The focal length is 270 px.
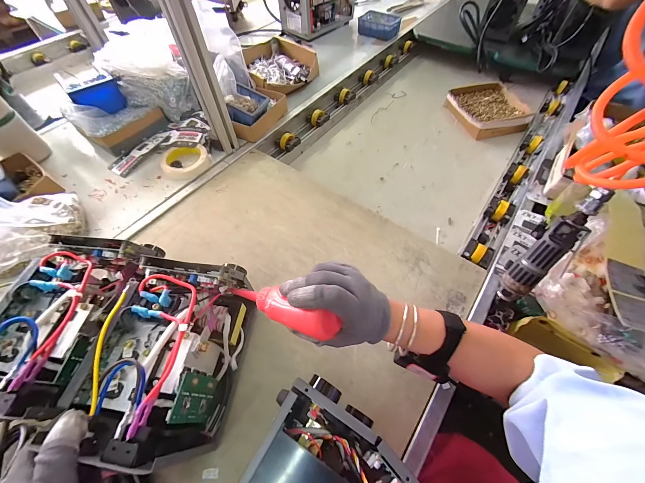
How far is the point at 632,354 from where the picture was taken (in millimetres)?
389

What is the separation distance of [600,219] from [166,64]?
0.91 meters

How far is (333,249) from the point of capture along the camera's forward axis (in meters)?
0.52

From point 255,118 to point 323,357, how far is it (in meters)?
0.57

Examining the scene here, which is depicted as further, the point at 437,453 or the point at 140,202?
the point at 140,202

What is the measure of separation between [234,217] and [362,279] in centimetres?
38.1

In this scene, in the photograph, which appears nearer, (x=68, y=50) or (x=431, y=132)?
(x=431, y=132)

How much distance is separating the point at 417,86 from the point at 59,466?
1.23 meters

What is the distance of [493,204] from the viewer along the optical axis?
0.61 m

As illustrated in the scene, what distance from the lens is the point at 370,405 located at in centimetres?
38.5

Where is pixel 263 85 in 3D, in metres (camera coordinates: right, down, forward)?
(-0.166, -0.442, 0.771)

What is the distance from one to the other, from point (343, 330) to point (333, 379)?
0.17 meters

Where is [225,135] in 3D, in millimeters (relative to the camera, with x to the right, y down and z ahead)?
(-229, -249, 640)

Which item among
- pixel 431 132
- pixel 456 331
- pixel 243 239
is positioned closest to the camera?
pixel 456 331

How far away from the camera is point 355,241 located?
21.03 inches

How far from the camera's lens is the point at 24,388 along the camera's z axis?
269 millimetres

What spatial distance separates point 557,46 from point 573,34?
0.04 metres

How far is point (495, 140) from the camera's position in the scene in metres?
0.81

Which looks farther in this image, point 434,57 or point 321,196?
point 434,57

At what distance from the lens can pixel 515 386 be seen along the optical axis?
0.30m

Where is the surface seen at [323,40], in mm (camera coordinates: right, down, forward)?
(4, -873, 1180)

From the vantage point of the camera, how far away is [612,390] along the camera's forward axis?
0.793ft

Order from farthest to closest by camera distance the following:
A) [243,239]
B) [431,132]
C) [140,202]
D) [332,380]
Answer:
[431,132], [140,202], [243,239], [332,380]
